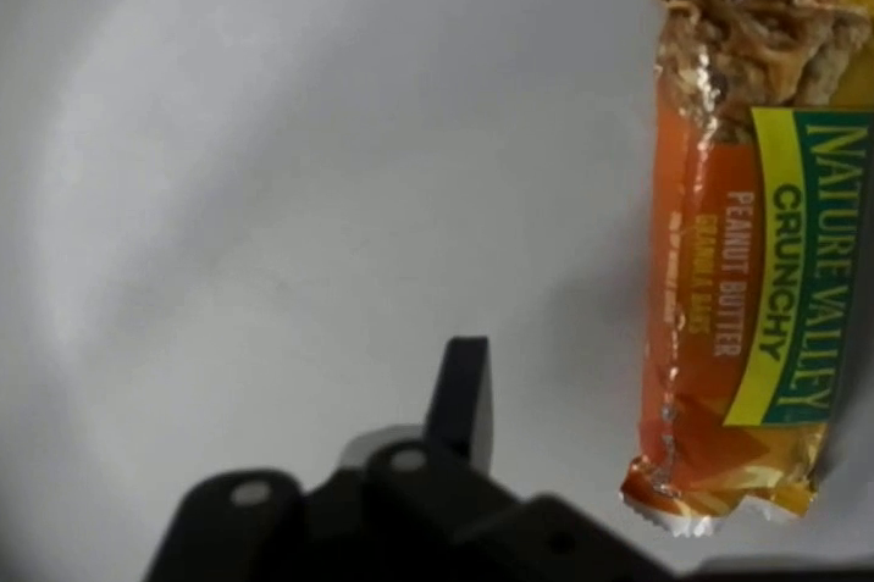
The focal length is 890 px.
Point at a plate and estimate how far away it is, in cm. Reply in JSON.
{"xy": [254, 122], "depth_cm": 19.3}
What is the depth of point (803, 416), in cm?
18.6
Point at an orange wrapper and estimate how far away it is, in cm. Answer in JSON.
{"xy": [775, 40], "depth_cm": 16.3}
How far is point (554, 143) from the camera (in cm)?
19.4
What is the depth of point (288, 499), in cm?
10.5
